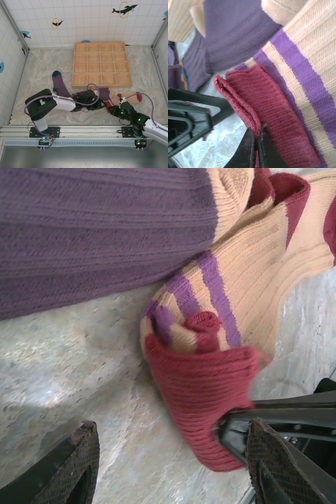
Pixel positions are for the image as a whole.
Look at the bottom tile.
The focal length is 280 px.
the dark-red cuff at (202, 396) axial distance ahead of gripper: 16 mm.
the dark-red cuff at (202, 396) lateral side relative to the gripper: Right.
